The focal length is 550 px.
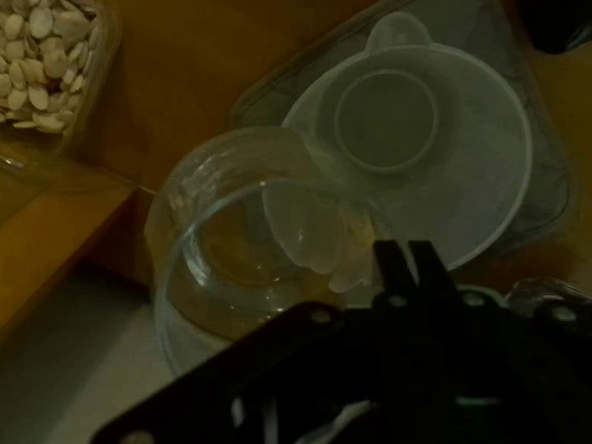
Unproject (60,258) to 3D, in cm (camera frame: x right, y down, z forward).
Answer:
(-14.2, 2.2, 33.6)

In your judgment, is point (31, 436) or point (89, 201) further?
point (89, 201)

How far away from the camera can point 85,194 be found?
0.400 meters

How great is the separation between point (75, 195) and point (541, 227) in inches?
13.63

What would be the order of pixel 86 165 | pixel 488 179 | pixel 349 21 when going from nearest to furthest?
pixel 488 179 < pixel 349 21 < pixel 86 165

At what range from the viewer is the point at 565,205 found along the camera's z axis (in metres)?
0.410

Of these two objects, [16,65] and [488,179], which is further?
[16,65]

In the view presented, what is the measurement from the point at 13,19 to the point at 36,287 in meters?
0.183

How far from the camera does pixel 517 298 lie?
1.323 feet

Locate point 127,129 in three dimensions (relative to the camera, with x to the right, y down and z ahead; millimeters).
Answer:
(-128, -71, 421)

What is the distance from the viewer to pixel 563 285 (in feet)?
1.367

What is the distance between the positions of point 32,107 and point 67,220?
0.091 meters

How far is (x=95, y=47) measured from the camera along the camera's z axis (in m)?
0.376

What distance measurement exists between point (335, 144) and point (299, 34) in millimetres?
81

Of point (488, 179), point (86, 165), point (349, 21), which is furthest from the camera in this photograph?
point (86, 165)

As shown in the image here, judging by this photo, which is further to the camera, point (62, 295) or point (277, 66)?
point (62, 295)

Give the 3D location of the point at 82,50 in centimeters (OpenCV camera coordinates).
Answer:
(-14.5, -11.7, 37.5)

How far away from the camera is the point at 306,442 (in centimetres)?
11.7

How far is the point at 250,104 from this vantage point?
15.81 inches

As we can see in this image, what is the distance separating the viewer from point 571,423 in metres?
0.082

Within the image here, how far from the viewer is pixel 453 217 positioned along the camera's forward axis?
0.345 meters

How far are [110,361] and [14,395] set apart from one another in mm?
75

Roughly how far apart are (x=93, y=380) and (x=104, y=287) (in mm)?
96
